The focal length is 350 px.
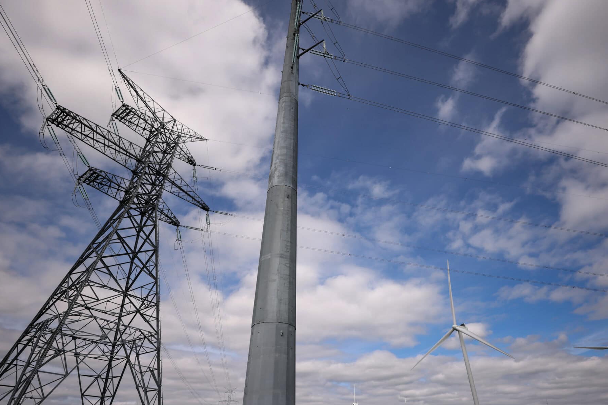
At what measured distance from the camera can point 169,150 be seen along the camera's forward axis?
45105 millimetres

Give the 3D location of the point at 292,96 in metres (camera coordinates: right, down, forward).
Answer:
(-0.57, -5.76, 19.40)

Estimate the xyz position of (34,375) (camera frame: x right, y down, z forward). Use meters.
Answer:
(-21.87, 14.08, 28.34)

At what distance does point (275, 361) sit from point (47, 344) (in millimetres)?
26730

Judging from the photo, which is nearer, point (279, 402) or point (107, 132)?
point (279, 402)

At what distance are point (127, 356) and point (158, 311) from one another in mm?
5194

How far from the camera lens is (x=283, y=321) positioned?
1378 cm

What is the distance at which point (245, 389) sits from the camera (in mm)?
13017

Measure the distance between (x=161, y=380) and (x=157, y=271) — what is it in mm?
11622

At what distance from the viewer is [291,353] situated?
44.6ft

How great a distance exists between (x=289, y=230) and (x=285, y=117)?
6.48 meters

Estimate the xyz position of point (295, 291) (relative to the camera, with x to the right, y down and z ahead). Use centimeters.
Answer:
(-37, 387, 1495)

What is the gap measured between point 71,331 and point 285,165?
2889cm

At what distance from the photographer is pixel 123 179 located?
40.0m

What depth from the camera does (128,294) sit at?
124ft

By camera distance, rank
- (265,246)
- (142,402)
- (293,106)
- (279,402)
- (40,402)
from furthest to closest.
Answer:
(142,402), (40,402), (293,106), (265,246), (279,402)

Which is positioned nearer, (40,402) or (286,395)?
(286,395)

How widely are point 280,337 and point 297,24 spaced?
60.4ft

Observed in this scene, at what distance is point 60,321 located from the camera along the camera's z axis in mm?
30657

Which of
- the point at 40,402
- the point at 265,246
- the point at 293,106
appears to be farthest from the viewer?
the point at 40,402

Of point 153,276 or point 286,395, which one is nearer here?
point 286,395

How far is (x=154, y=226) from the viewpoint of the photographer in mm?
40860

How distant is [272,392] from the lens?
491 inches
